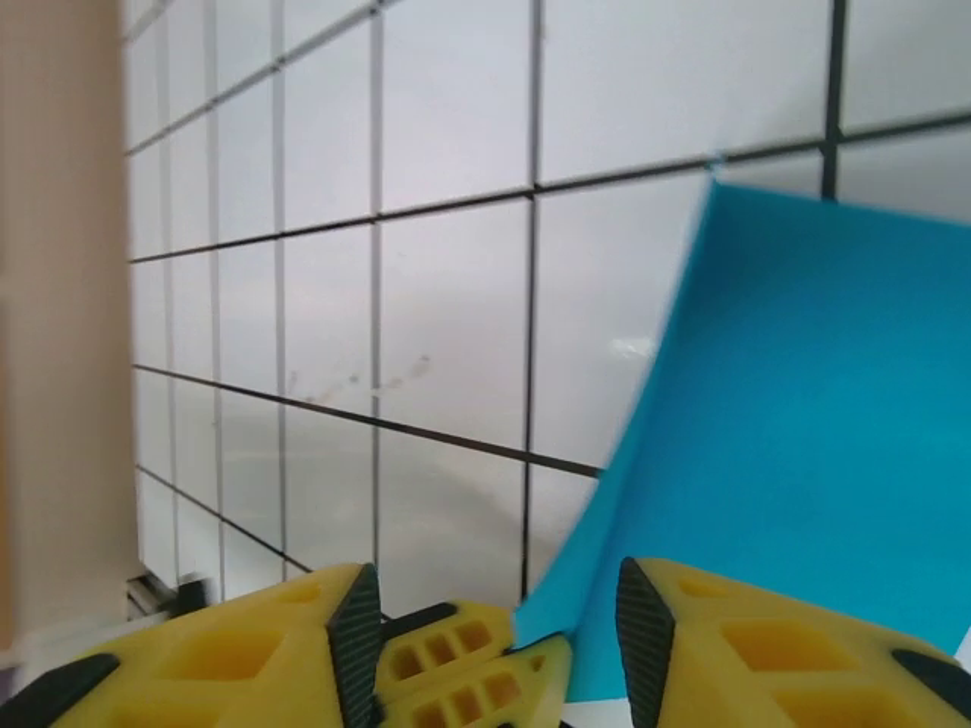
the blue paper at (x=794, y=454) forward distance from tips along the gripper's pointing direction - 7 centimetres
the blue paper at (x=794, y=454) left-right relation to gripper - right
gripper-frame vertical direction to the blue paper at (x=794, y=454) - down
